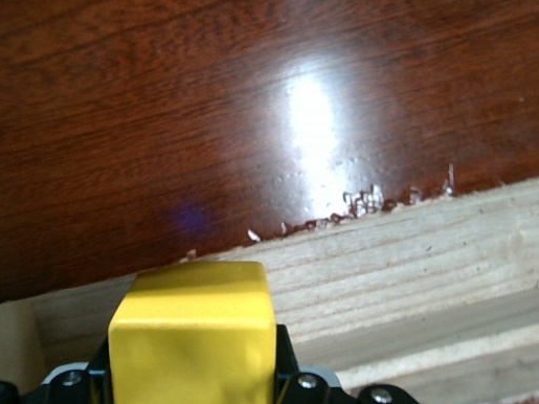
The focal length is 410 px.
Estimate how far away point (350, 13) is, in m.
0.133
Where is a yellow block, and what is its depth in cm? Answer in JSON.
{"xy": [193, 328], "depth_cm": 11.8}
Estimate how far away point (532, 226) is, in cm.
23.0
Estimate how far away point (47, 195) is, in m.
0.129
